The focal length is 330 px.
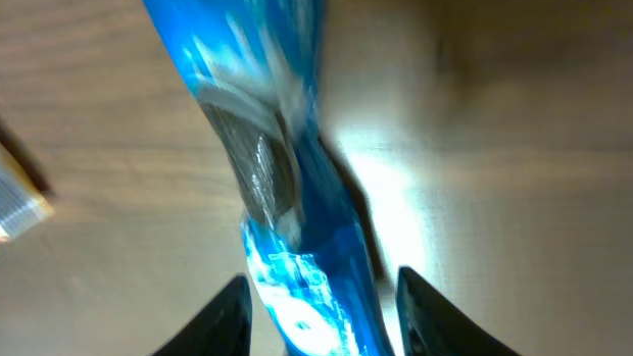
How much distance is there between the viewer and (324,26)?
108mm

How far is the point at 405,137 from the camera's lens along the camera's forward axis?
4.79 inches

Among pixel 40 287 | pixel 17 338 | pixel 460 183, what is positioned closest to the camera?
pixel 460 183

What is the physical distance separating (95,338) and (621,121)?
32.9 cm

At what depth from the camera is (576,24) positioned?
0.312ft

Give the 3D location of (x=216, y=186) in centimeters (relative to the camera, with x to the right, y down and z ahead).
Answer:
(-4.5, 0.4, 15.1)

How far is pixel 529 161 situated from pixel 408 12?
0.220ft

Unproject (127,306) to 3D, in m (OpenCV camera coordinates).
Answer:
(-0.125, 0.085, 0.216)

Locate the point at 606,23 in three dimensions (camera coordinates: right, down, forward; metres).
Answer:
(0.082, -0.044, 0.094)

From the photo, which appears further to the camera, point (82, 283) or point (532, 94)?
point (82, 283)

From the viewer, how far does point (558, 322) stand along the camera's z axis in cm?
15.1

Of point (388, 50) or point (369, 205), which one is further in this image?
point (369, 205)

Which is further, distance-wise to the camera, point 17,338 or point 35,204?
point 17,338

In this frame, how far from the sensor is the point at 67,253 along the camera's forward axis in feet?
0.656

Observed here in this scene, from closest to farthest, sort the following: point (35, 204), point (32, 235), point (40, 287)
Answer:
point (35, 204) → point (32, 235) → point (40, 287)

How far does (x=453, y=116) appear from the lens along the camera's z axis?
0.376 ft

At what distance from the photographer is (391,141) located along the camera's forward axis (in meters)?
0.123

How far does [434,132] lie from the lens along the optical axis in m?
0.119

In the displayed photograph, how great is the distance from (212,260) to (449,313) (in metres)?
0.138

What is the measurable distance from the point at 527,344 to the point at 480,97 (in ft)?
0.422

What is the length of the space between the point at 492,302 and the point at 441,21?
4.91 inches

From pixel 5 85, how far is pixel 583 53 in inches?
8.82

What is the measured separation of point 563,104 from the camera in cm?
10.6
